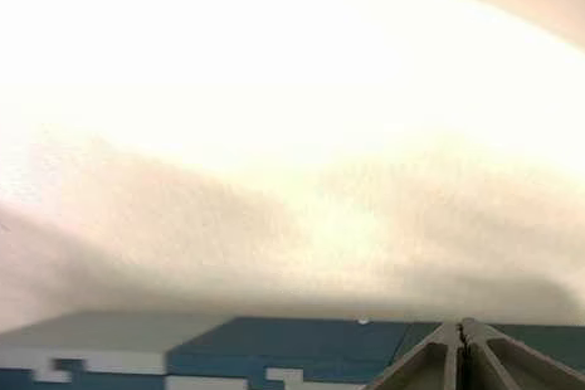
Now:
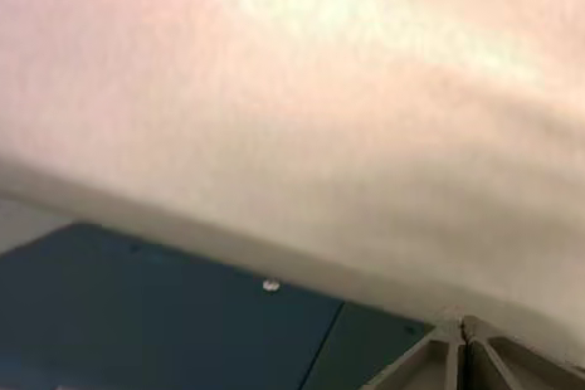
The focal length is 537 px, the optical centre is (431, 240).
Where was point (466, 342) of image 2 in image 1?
on the gripper
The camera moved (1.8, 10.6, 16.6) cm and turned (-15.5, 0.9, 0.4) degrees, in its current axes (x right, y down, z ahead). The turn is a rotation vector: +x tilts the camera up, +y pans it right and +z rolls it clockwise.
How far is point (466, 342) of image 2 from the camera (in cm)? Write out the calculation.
Match in image 1: it moves with the camera, so can't triangulate
Depth ~ 12.2 cm
